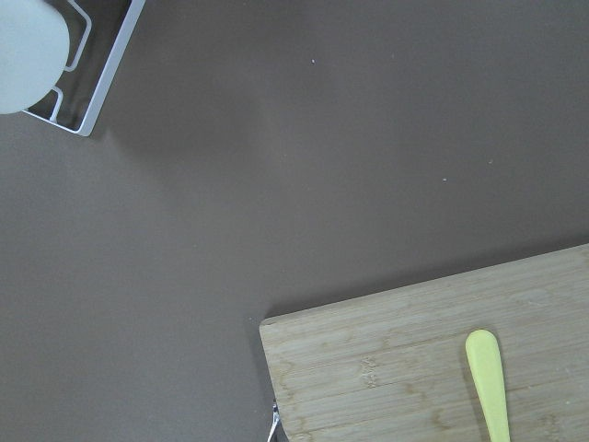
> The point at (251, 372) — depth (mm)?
332 millimeters
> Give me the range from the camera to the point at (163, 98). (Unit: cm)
33.7 centimeters
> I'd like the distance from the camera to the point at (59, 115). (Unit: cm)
33.5 centimeters
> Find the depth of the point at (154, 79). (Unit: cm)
33.7 centimeters
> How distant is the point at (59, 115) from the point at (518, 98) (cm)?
35.0 centimeters
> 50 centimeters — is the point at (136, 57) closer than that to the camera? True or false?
true
